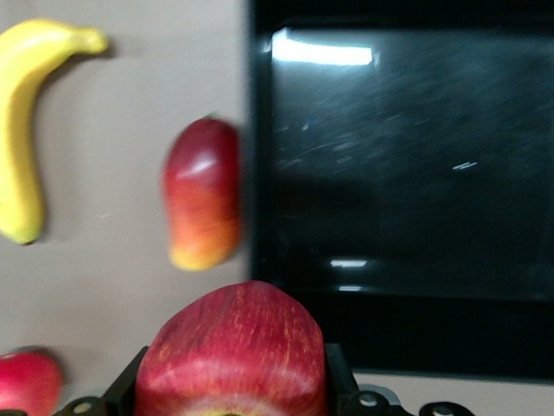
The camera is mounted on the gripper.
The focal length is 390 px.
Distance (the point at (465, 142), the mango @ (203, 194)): 20.5 centimeters
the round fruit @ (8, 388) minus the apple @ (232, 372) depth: 21.6 centimeters
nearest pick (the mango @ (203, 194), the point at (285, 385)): the point at (285, 385)
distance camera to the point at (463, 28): 28.7 centimeters
